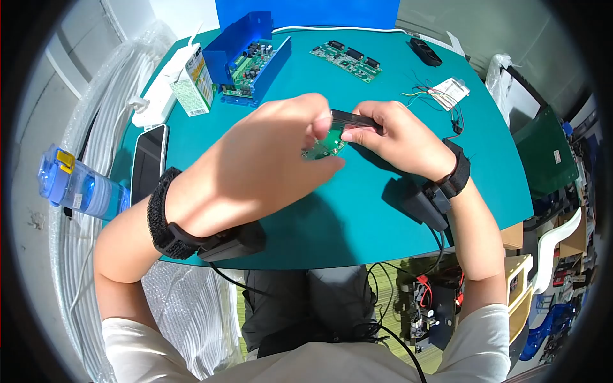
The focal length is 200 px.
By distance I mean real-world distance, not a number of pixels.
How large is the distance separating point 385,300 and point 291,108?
108.9 cm

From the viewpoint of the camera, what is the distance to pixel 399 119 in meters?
0.183

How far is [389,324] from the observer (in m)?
0.868

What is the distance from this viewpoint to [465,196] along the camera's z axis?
184mm

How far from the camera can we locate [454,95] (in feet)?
1.080

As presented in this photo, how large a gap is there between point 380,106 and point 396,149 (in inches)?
2.00

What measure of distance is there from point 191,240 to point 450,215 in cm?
28.5

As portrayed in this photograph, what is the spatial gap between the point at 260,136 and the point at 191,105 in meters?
0.236

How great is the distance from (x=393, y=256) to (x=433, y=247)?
0.071 metres

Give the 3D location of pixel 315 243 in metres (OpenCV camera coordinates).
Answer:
(0.005, 0.062, 0.225)

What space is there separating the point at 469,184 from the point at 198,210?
0.276m

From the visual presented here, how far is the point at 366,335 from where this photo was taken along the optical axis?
16.03 inches

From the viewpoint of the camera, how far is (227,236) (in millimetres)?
137

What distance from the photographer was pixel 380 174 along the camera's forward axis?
25.9 centimetres

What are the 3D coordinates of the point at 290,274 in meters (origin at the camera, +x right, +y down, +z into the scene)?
(-0.051, 0.210, 0.456)

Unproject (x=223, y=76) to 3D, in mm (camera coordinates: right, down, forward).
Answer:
(-128, -164, 230)

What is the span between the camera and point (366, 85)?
0.310 metres

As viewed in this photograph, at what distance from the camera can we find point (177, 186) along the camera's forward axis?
0.105 m
